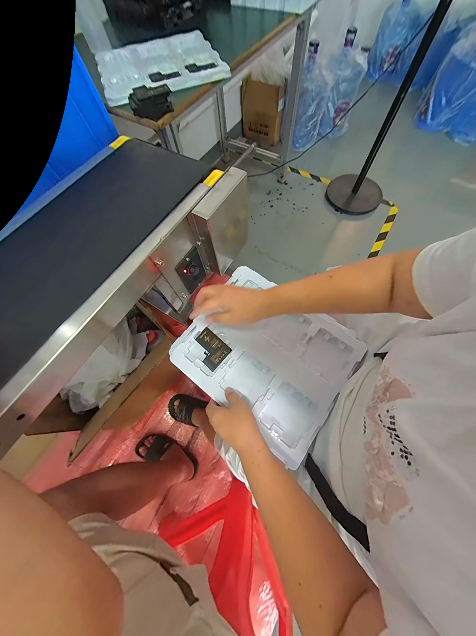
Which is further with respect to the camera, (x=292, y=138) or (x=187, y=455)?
(x=292, y=138)

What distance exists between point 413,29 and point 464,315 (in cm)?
265.4

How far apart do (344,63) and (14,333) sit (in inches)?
80.34

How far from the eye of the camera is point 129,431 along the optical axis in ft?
2.782

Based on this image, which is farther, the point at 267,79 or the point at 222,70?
the point at 267,79

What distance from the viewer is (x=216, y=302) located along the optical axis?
0.347m

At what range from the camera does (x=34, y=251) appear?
1.279 feet

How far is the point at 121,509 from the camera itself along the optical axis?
519mm

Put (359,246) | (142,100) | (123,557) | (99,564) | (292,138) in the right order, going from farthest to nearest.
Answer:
1. (292,138)
2. (359,246)
3. (142,100)
4. (123,557)
5. (99,564)

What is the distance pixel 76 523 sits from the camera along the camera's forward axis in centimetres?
39.4

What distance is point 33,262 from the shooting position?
0.389m

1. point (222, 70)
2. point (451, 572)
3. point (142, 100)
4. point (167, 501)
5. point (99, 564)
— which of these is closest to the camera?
point (451, 572)

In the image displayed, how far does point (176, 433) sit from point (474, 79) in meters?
2.717

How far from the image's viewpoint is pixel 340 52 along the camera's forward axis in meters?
1.170

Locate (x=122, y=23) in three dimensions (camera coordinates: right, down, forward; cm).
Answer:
(-38.4, -99.1, 68.5)

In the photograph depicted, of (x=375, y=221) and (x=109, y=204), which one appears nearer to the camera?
(x=109, y=204)

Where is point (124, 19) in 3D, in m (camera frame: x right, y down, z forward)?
(-0.371, -0.989, 0.673)

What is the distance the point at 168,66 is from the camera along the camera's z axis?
1.791 feet

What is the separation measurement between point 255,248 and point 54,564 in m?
1.250

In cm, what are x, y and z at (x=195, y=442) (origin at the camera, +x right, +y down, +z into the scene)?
(-16.9, 49.9, 86.9)

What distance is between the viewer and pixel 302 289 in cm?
32.2

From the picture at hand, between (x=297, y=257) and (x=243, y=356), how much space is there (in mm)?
994

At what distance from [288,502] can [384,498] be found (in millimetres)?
124
